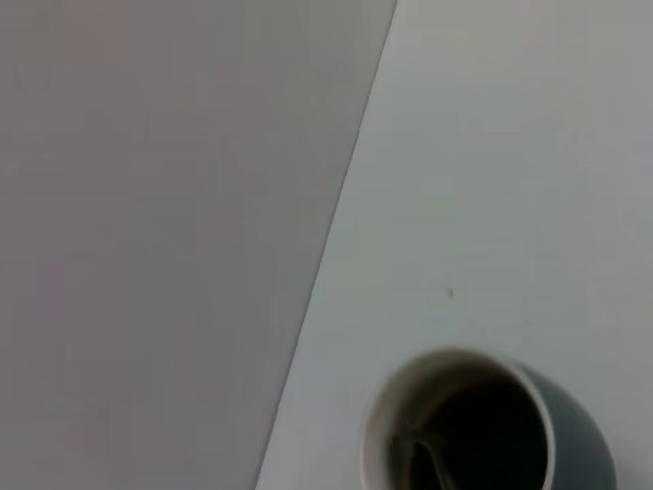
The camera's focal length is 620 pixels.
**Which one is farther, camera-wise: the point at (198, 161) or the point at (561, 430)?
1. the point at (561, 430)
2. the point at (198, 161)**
2

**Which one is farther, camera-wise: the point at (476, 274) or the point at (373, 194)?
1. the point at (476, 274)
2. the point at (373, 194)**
2

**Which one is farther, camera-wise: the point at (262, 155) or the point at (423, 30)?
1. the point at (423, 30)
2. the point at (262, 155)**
1

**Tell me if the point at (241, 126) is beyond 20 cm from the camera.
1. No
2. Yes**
2

